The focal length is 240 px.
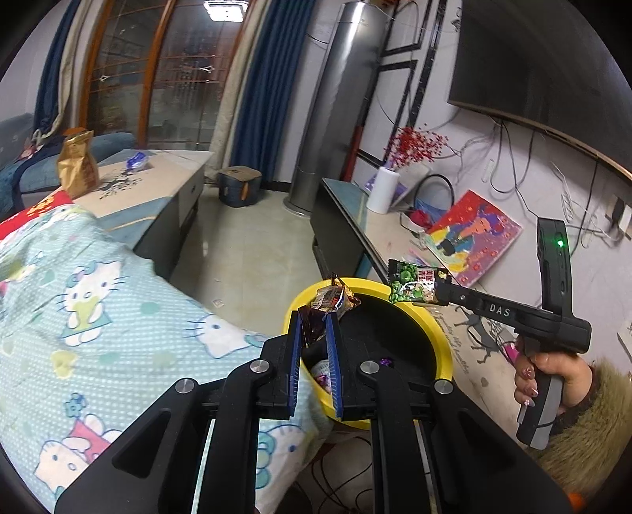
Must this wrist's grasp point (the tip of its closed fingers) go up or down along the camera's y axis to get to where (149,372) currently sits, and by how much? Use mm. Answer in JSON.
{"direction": "down", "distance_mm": 60}

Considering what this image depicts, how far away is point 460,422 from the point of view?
52 millimetres

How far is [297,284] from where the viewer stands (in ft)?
3.912

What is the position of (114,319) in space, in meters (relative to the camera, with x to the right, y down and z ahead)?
(-0.202, 0.060, 0.178)

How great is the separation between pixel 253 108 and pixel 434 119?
1326mm

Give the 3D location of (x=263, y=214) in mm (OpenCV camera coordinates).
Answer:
(-370, -330, 1720)

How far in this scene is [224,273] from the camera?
1119 mm

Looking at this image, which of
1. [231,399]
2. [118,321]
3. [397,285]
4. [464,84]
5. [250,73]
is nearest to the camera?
[231,399]

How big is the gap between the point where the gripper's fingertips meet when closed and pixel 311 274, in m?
1.158

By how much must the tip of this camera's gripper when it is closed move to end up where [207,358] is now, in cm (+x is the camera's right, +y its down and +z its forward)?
(-9.4, 5.2, 5.6)

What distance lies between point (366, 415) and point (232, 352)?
0.172 meters

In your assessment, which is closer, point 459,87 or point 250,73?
point 459,87

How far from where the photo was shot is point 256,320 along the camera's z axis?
0.944m

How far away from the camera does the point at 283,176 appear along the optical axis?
6.847 feet

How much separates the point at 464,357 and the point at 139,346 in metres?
0.578

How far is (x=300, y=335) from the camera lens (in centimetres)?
10.5

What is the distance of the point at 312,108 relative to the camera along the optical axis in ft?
4.937

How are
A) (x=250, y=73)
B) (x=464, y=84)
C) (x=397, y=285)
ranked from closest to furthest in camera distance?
(x=397, y=285) < (x=464, y=84) < (x=250, y=73)

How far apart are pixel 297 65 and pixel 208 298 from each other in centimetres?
178.7

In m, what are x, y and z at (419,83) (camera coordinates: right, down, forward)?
(0.604, -1.011, 1.018)

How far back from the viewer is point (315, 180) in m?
1.750

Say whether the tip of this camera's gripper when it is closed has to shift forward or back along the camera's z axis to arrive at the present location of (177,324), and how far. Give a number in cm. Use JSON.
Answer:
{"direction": "forward", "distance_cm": 7.5}

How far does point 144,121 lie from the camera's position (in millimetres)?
1557

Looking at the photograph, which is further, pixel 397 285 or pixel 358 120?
pixel 358 120

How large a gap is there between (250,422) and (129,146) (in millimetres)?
2242

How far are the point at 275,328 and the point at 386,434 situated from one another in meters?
0.932

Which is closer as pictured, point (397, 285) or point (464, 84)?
point (397, 285)
